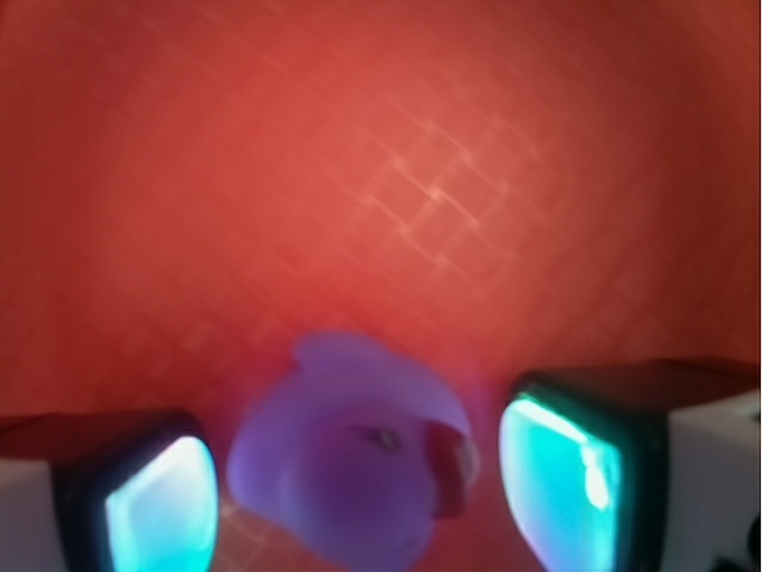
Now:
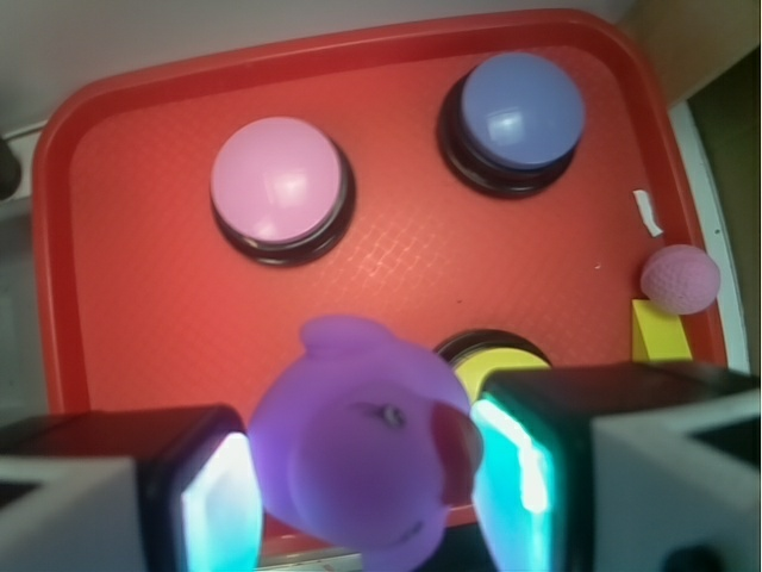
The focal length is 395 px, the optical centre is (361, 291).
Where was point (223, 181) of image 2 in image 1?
out of view
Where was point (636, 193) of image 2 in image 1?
out of view
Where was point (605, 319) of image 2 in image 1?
out of view
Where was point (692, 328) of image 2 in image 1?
out of view
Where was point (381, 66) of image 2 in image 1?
out of view
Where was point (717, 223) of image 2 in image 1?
out of view
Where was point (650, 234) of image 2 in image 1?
out of view
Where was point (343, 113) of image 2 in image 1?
out of view
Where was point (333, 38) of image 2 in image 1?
out of view
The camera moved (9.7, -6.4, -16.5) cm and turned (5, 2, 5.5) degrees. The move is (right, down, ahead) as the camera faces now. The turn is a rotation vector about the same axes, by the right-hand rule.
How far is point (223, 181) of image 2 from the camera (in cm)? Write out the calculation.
Same point in image 1: out of view, so can't triangulate
Depth by eye ≈ 23.1 cm
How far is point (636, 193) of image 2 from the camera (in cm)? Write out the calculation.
Same point in image 1: out of view, so can't triangulate
Depth by eye ≈ 27.9 cm
